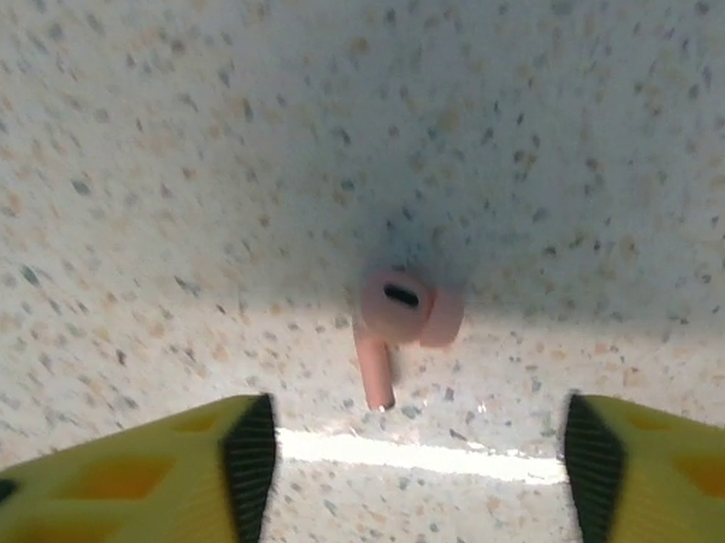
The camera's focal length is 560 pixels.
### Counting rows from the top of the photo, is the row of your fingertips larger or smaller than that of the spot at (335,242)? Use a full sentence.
The row number is larger for the fingertips.

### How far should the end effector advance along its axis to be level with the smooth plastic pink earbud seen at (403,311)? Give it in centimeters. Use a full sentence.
Along the gripper's pointing direction, the smooth plastic pink earbud seen at (403,311) lies ahead of the fingertips by 2.4 centimeters.

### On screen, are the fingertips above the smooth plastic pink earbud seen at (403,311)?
No.

